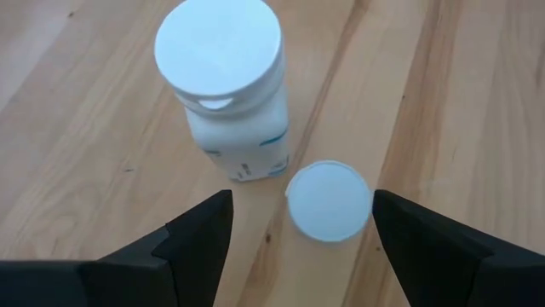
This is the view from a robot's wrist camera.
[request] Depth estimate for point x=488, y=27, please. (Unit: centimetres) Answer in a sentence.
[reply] Its depth is about 17.4 centimeters.
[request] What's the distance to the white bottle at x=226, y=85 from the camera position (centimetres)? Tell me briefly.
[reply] 7.5 centimeters, roughly.
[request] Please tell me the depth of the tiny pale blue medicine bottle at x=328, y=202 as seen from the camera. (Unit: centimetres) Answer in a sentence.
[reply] I'd estimate 8.7 centimeters.
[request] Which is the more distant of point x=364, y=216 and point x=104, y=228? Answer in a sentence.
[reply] Point x=104, y=228 sits farther back.
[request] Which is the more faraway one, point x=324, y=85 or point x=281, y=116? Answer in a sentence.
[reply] Point x=324, y=85 is farther.
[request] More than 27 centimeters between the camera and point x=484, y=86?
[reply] no
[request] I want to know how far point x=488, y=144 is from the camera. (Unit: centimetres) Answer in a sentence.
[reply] I'd say 15.1 centimeters.
